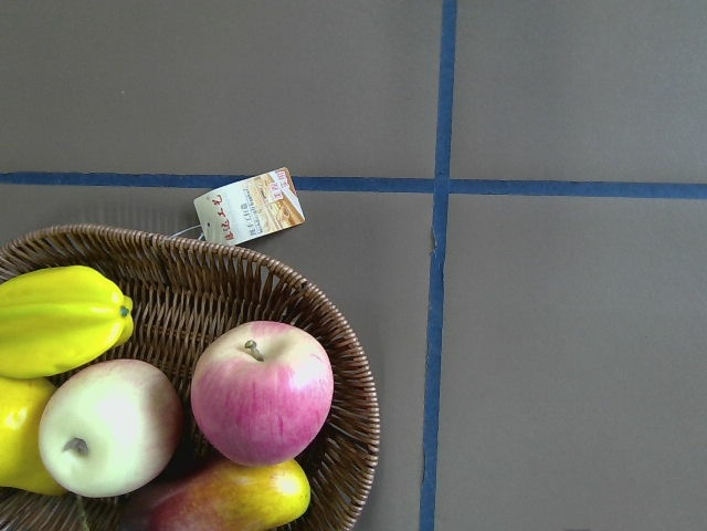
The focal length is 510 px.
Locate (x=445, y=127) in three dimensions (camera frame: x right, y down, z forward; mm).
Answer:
(63, -94, 354)

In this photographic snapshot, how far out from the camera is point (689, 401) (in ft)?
1.081

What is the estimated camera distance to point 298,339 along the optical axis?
30.4cm

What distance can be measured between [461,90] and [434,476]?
26.5 cm

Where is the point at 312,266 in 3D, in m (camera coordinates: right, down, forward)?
(-0.030, 0.002, 0.363)

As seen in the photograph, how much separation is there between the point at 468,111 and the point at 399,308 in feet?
0.472

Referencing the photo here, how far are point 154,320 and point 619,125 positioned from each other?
0.348m

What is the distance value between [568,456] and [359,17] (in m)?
0.334

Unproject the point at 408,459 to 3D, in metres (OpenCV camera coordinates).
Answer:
(0.037, 0.134, 0.350)

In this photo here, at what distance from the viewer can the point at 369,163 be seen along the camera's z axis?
0.359 m

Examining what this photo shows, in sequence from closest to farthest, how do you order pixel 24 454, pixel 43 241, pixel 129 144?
pixel 24 454 < pixel 43 241 < pixel 129 144

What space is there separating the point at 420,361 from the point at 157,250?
19.0 cm

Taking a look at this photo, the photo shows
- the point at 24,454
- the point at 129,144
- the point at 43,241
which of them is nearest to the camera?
the point at 24,454

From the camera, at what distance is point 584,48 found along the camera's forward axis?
13.50 inches

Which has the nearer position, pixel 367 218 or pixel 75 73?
pixel 367 218

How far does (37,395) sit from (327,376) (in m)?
0.190

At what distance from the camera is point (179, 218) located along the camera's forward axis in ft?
1.233

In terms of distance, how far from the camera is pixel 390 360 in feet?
1.160

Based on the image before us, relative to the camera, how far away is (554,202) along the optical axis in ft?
1.124

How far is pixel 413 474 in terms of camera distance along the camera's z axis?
13.74 inches

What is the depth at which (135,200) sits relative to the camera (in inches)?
14.98

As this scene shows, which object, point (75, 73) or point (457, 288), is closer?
point (457, 288)

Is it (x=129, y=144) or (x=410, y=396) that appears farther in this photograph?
(x=129, y=144)
